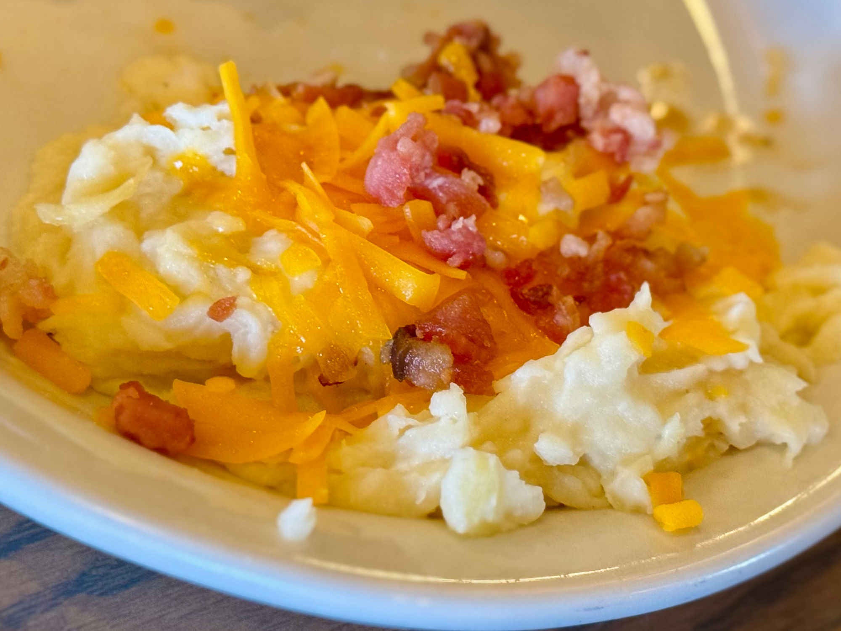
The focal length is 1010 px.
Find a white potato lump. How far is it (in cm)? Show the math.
Location: (572, 430)
Opposite edges: (330, 487), (794, 376)
Apparent size = √((794 − 330)² + (487 − 376)²) = 477 px
Real size ≈ 6.1 cm
Depth = focal length × real size / apparent size = 1010 × 6.1 / 477 = 12.9 cm
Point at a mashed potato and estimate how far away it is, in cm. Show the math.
Location: (459, 434)
Opposite edges: (17, 222), (818, 434)
Apparent size = √((818 − 17)² + (434 − 222)²) = 829 px
Real size ≈ 10.7 cm
Depth = focal length × real size / apparent size = 1010 × 10.7 / 829 = 13.0 cm
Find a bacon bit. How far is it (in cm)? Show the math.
Location: (597, 275)
Opposite edges: (514, 302), (701, 251)
Apparent size = √((701 − 514)² + (302 − 251)²) = 194 px
Real size ≈ 2.8 cm
Depth = focal length × real size / apparent size = 1010 × 2.8 / 194 = 14.6 cm
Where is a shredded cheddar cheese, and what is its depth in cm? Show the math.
Location: (137, 285)
Opposite edges: (100, 258), (172, 310)
Apparent size = √((172 − 100)² + (310 − 258)²) = 89 px
Real size ≈ 1.1 cm
Depth = focal length × real size / apparent size = 1010 × 1.1 / 89 = 12.5 cm
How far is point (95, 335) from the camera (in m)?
0.13
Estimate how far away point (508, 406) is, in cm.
12.9
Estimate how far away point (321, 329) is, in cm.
12.9
